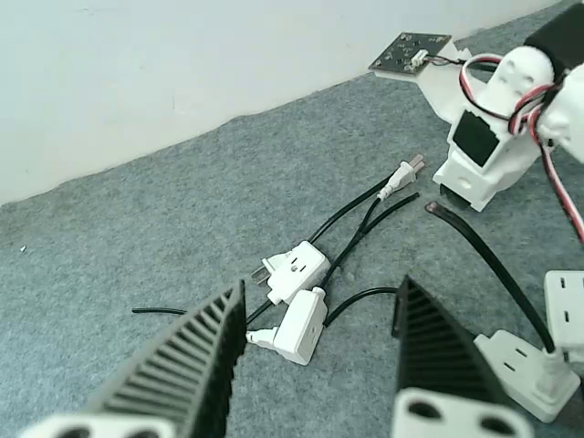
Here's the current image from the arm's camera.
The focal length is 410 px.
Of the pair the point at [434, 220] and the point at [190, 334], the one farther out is the point at [434, 220].
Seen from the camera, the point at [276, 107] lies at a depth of 52.7 cm.
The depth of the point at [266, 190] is 43.8 cm.
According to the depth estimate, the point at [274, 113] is 52.0 cm from the camera.
